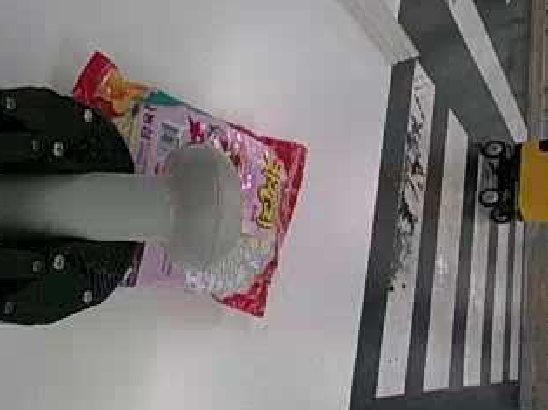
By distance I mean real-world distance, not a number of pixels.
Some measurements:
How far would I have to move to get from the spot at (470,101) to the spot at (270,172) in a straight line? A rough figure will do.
399 cm or so.
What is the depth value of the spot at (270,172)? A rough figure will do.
Its depth is about 35 cm.
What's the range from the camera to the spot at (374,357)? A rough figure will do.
221 cm, roughly.
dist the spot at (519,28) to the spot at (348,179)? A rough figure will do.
The distance is about 654 cm.
